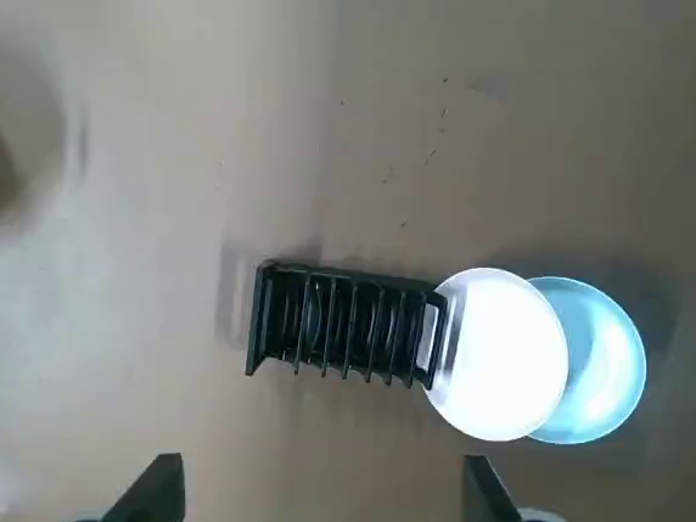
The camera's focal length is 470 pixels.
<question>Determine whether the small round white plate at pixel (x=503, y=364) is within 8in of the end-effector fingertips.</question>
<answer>Nope.</answer>
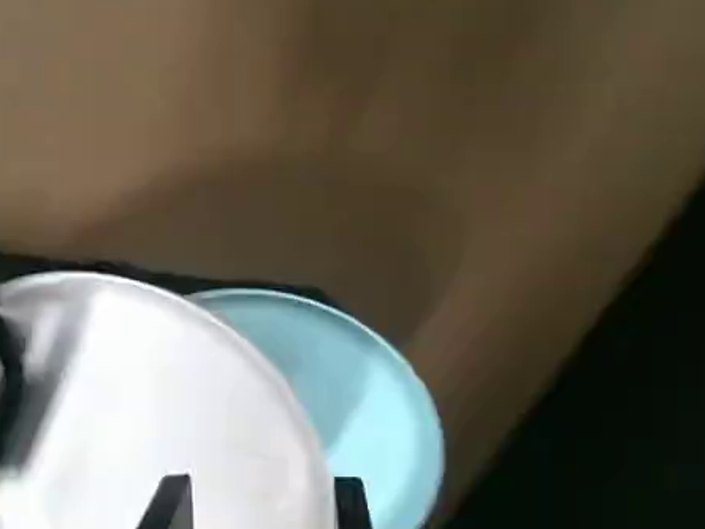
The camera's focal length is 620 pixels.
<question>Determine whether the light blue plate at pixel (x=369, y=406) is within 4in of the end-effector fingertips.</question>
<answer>Nope.</answer>
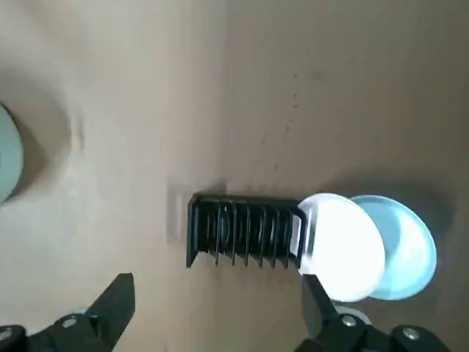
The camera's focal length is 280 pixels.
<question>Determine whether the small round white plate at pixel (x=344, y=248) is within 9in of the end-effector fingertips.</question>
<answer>Nope.</answer>
